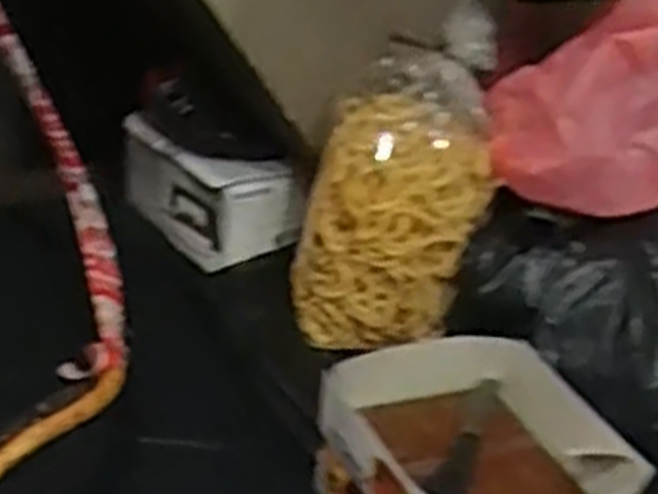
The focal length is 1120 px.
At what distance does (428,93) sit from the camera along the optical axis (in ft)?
3.634

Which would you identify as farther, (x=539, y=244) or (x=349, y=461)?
(x=539, y=244)

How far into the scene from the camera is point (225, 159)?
126.5cm

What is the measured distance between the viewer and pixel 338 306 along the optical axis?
3.750ft

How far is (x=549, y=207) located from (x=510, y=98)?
4.43 inches

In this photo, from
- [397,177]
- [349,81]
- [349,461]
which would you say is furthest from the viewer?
[349,81]

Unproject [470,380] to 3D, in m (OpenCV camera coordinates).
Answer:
(0.127, 0.123, 1.033)

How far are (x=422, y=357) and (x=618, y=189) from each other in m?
0.242

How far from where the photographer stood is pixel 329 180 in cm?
113.0

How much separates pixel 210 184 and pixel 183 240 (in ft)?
0.229

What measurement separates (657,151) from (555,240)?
0.383ft

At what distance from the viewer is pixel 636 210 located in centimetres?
108.1

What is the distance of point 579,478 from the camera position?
936mm

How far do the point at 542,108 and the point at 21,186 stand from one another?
0.678m

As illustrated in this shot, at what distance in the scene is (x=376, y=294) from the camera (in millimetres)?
1122

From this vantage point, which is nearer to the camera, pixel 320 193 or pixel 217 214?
pixel 320 193

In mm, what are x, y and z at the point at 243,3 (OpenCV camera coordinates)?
(-86, -236, 1115)

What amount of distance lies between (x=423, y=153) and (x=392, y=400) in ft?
0.821

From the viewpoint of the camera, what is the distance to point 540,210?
3.566ft

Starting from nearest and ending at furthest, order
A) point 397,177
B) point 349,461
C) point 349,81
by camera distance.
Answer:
point 349,461, point 397,177, point 349,81

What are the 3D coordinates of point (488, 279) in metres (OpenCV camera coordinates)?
(0.150, 0.032, 1.090)

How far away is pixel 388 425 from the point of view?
95.1 centimetres

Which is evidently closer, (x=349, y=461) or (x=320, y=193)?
(x=349, y=461)
